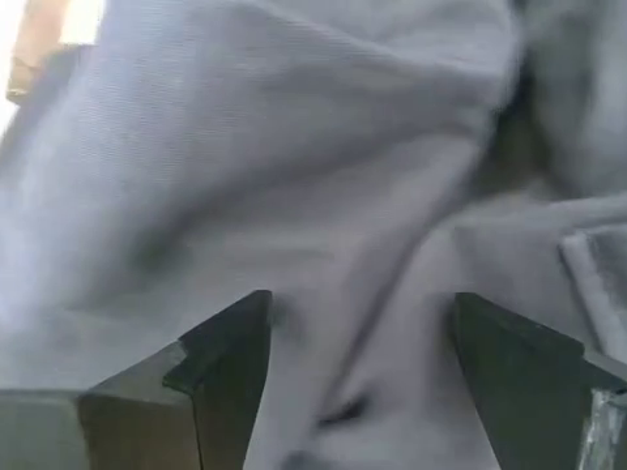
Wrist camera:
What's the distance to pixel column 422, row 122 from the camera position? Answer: about 10.8 cm
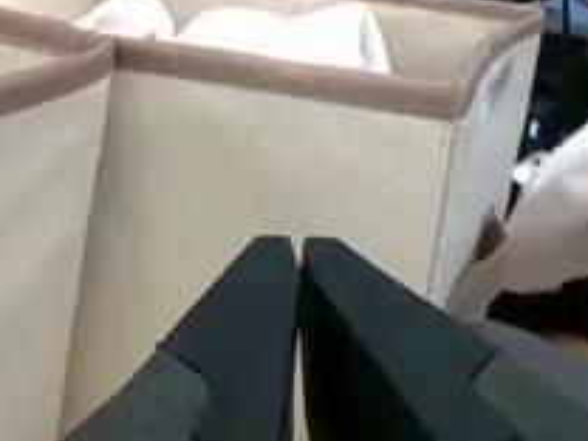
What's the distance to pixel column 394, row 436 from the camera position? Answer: about 7.2 cm
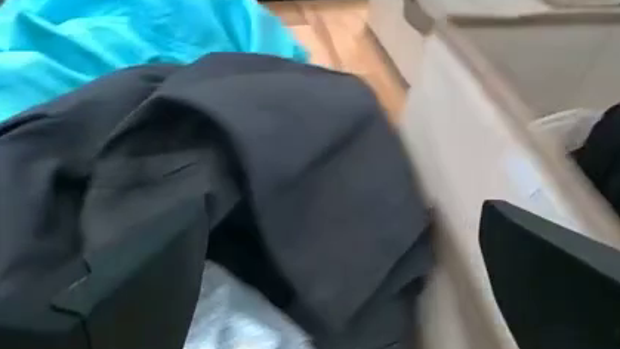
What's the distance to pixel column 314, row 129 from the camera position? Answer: about 28.9 cm
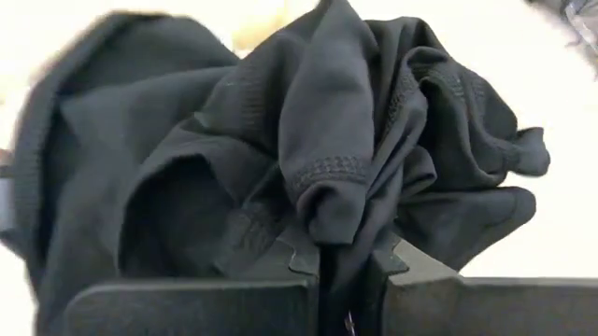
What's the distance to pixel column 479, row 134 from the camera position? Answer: about 11.7 cm
